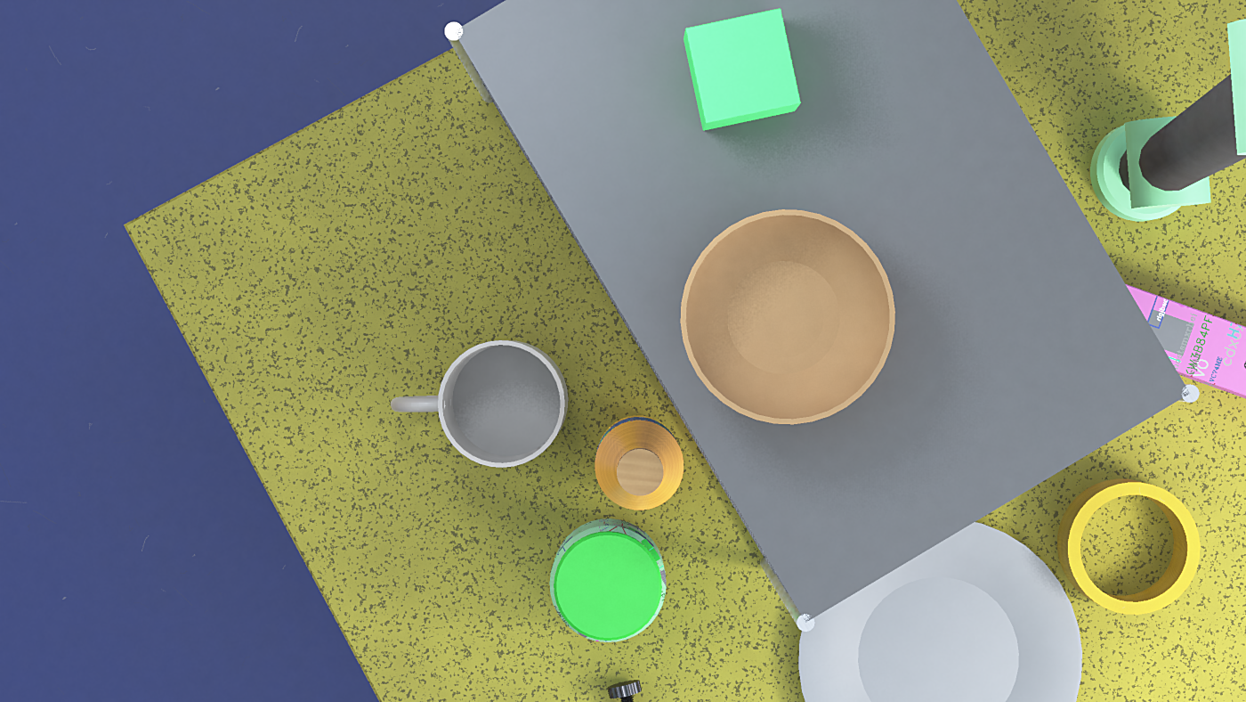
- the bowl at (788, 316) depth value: 5.1 feet.
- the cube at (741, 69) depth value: 4.9 feet.
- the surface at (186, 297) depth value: 6.4 feet.
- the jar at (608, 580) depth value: 6.1 feet.
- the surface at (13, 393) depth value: 8.7 feet.
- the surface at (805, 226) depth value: 5.0 feet.
